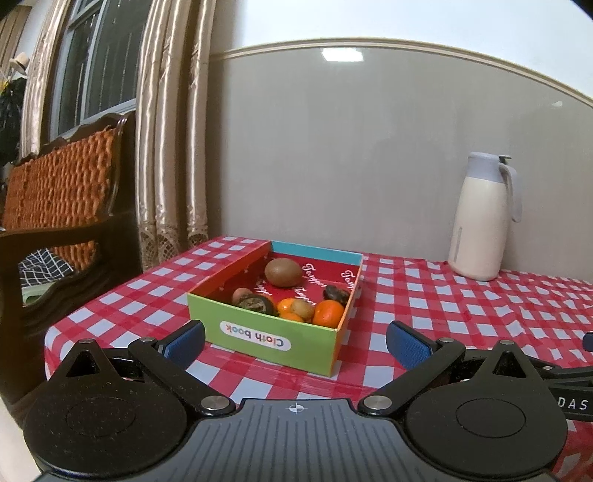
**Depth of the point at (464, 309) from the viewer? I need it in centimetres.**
38.4 centimetres

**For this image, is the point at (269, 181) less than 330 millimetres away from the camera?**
no

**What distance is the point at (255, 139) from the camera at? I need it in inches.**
27.2 inches

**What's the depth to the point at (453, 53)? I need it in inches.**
18.5 inches

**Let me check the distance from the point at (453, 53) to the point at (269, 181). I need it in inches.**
23.9 inches

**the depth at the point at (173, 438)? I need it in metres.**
0.044 metres

